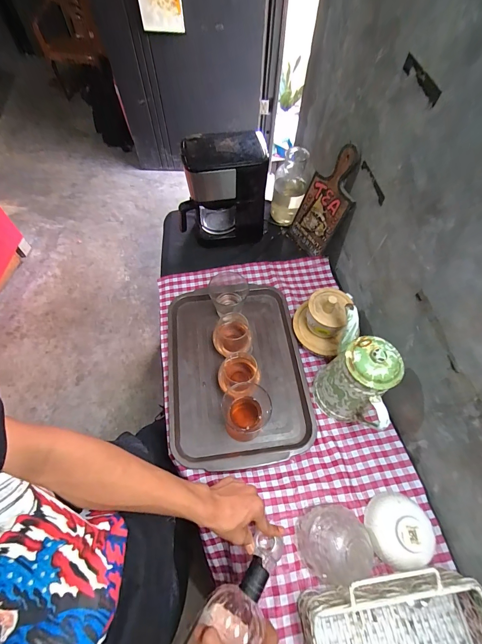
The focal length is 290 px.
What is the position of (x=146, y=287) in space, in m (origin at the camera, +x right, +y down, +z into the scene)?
(-0.508, -0.187, 1.569)

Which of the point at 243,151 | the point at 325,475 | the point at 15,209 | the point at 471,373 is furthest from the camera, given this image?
the point at 15,209

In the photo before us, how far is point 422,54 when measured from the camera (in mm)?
453

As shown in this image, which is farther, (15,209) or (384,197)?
(15,209)

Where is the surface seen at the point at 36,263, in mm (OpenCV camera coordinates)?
(-1059, -304, 1511)

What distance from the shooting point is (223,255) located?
87.4cm

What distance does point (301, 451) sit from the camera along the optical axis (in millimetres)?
590

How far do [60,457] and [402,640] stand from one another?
568mm

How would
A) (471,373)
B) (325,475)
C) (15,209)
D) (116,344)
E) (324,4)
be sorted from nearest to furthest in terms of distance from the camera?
(471,373)
(325,475)
(324,4)
(116,344)
(15,209)

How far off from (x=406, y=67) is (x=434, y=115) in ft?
0.428

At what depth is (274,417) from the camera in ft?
2.096

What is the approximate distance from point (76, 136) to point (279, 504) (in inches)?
87.04

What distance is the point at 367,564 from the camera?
1.455 feet

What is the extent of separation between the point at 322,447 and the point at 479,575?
27.8 centimetres

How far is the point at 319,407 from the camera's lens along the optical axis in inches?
25.34

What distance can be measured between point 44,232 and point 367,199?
163.2cm

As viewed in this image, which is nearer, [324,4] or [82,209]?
[324,4]

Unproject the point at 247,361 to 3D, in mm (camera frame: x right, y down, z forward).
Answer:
(15, 85, 638)

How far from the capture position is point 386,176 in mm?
583

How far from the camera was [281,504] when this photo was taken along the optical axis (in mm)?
533

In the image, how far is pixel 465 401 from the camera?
1.443ft

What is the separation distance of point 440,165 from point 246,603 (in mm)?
694

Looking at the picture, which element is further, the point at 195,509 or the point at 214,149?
the point at 214,149
